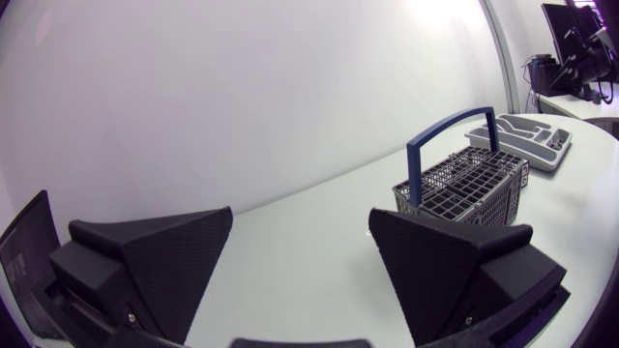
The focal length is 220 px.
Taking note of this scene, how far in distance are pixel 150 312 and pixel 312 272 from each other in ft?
1.28

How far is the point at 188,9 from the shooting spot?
0.59m

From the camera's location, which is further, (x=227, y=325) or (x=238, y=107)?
(x=238, y=107)

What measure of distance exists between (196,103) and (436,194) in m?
0.73

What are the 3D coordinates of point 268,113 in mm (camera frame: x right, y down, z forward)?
(-109, -150, 731)

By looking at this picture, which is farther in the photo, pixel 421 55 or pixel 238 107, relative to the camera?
pixel 421 55

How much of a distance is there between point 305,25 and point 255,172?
0.56 metres

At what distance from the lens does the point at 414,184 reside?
262 millimetres

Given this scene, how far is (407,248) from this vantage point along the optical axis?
2.77 inches

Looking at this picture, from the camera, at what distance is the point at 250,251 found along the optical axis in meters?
0.52

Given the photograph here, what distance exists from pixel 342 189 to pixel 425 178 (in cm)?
36.7

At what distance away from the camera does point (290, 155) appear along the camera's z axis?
0.77 meters

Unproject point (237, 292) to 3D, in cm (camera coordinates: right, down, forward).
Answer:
(-12.9, 27.7, 37.7)

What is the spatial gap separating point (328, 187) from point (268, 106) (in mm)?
342

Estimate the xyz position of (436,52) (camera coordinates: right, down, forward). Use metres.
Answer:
(0.633, -0.488, 0.790)

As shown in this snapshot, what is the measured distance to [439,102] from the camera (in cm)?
83.8

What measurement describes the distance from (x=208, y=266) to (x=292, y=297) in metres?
0.33

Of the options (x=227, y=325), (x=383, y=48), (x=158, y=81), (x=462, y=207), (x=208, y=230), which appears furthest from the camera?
(x=383, y=48)

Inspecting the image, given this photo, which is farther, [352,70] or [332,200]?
[352,70]

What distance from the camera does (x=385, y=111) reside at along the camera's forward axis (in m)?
0.80

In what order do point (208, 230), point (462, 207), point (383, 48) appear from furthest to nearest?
point (383, 48) > point (462, 207) > point (208, 230)

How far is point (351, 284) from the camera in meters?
0.32

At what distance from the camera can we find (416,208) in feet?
0.87
